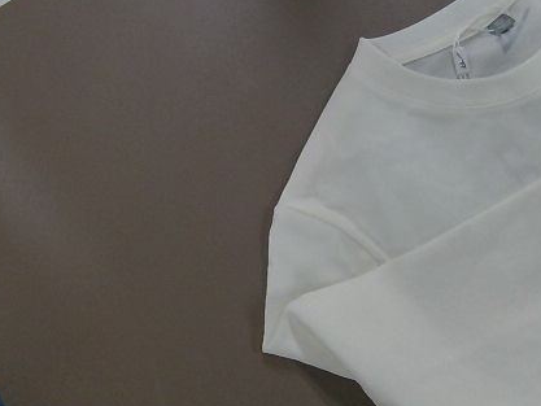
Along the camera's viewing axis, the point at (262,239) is 0.37 meters out.
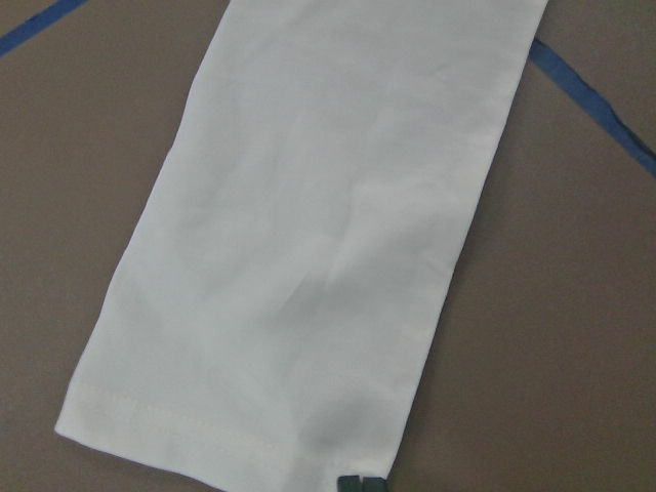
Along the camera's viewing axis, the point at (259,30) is 0.21 meters out.
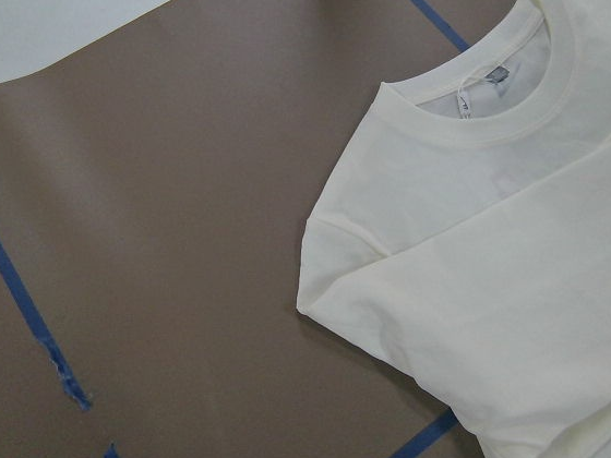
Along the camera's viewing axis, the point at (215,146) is 0.40 meters out.
